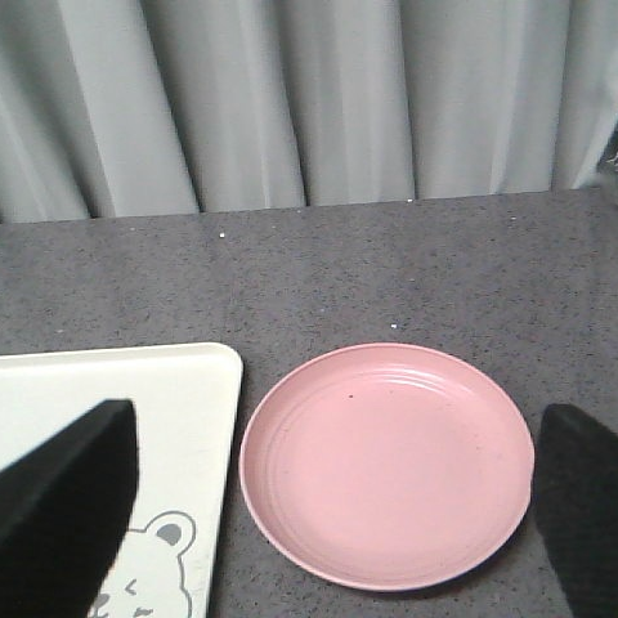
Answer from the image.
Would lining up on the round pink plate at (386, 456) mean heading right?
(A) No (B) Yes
B
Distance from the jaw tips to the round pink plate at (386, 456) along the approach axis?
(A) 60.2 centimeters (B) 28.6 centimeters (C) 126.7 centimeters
B
